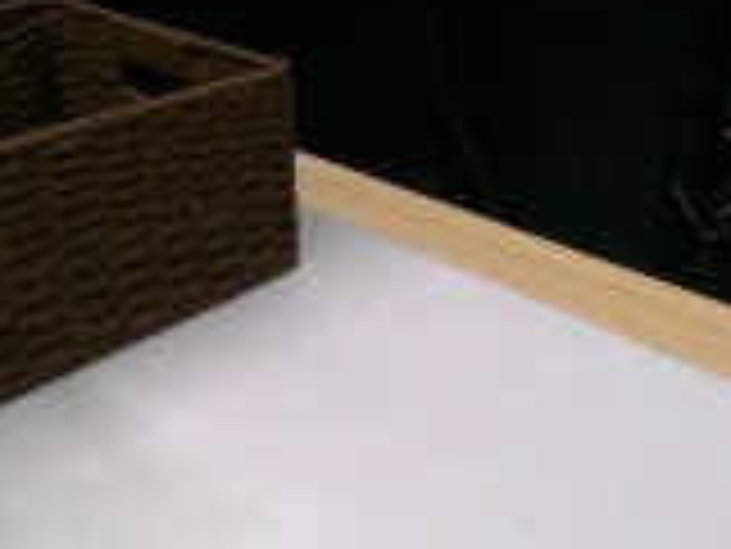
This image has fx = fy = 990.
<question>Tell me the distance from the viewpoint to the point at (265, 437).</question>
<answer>Approximately 17.1 inches.</answer>
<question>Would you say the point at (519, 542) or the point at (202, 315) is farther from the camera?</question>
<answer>The farther one is the point at (202, 315).</answer>
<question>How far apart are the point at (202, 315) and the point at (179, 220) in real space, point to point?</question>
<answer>I'd say 2.3 inches.</answer>
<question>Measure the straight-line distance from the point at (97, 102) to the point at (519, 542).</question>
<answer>approx 18.0 inches</answer>
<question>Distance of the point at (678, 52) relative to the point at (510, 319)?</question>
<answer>About 38.1 inches apart.</answer>
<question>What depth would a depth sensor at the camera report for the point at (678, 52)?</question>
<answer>About 53.4 inches from the camera.</answer>
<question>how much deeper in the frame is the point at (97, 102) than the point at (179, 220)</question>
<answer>Estimated 7.4 inches.</answer>
